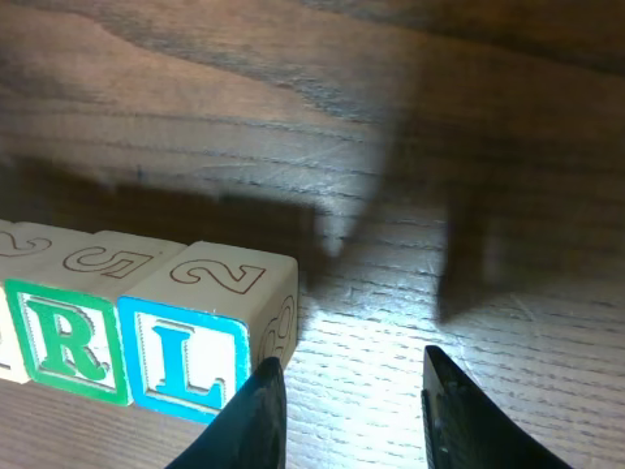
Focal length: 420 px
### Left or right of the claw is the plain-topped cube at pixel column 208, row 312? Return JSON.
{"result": "left"}

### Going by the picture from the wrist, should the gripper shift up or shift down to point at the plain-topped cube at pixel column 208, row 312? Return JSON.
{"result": "up"}

